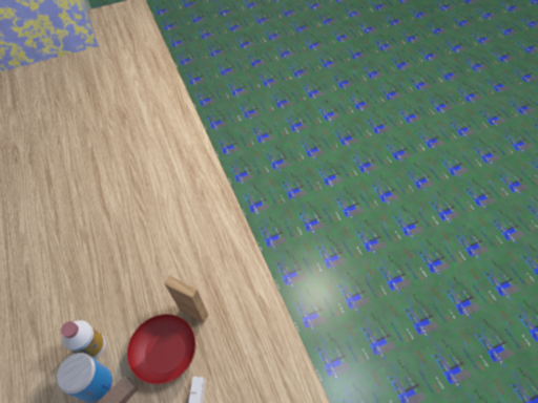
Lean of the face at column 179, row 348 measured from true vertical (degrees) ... 90 deg
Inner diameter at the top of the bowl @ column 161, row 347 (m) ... 0.14 metres
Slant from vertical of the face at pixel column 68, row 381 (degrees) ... 90 deg
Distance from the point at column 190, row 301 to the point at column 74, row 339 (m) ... 0.24 metres
